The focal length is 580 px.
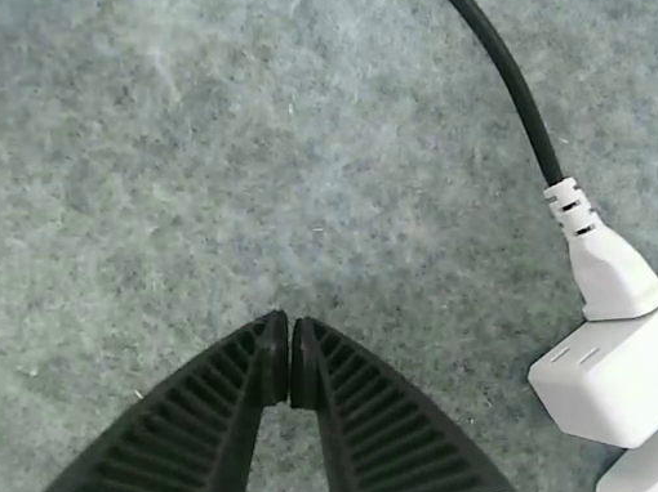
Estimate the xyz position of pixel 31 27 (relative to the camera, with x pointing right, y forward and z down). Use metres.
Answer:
(-0.072, 0.142, -0.053)

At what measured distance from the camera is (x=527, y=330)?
0.538 feet

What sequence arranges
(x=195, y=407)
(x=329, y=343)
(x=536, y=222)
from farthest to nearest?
(x=536, y=222) > (x=329, y=343) > (x=195, y=407)

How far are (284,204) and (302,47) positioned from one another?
0.141ft

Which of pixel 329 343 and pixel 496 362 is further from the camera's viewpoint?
pixel 496 362

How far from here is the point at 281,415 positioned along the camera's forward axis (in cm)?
14.8

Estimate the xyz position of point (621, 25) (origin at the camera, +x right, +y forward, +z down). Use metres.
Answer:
(0.090, 0.178, -0.068)

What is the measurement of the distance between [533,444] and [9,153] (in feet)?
0.508

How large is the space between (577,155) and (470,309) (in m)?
0.058

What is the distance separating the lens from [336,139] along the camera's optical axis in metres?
0.156

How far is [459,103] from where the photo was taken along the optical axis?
16.5 centimetres

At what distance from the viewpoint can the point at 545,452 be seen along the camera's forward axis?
163 mm

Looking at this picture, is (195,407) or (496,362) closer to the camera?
(195,407)

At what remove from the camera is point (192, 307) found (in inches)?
5.73

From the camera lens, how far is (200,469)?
0.275 feet

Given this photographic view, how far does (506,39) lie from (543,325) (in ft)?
0.275

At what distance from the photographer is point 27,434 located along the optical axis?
5.34 inches

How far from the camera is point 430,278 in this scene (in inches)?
6.26

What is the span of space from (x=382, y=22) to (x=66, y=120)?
8.7cm

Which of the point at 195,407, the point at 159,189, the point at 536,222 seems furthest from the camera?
the point at 536,222

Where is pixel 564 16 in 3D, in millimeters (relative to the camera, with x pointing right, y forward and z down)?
(71, 174, -69)

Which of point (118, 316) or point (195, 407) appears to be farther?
point (118, 316)

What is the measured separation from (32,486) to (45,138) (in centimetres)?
8.1
